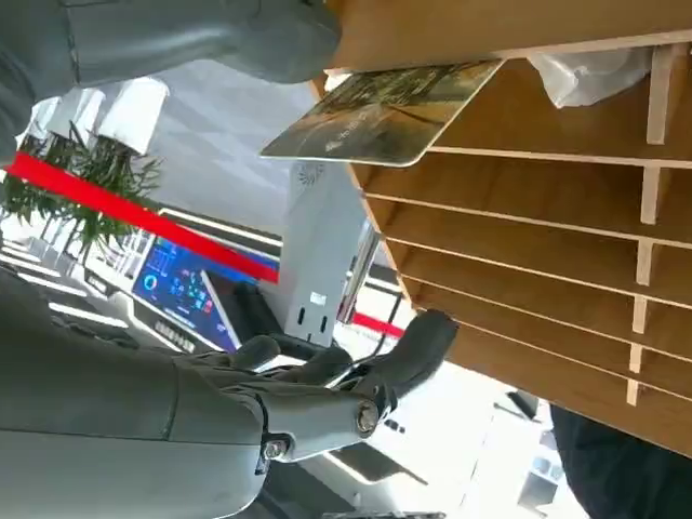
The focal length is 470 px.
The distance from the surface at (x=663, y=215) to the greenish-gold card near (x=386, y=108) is 8.1 centimetres.
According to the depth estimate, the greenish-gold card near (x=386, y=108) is 12.2 centimetres from the camera.
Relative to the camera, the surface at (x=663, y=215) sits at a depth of 13.1 centimetres.
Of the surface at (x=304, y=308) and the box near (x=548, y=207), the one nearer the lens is the box near (x=548, y=207).
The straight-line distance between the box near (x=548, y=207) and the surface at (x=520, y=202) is 0.9 centimetres.
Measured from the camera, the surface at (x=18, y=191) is 306.8 centimetres away.
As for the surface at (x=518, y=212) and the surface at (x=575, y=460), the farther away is the surface at (x=575, y=460).
